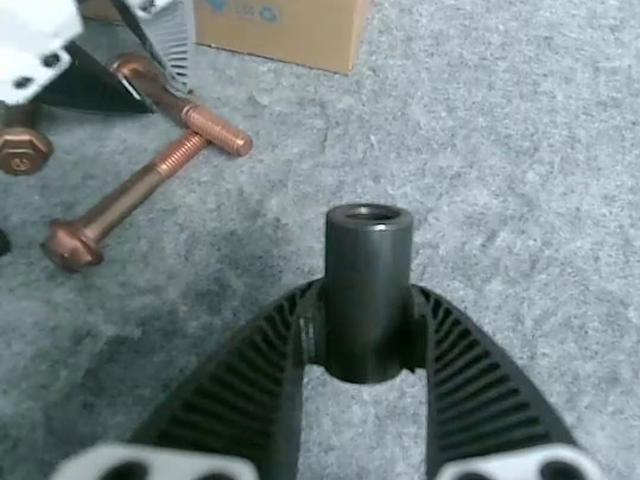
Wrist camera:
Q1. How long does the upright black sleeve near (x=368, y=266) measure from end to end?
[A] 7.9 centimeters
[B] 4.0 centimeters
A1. [B]

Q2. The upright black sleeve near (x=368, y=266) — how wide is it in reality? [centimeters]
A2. 1.8 centimeters

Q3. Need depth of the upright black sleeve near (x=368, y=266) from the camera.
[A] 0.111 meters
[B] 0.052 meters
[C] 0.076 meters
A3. [A]

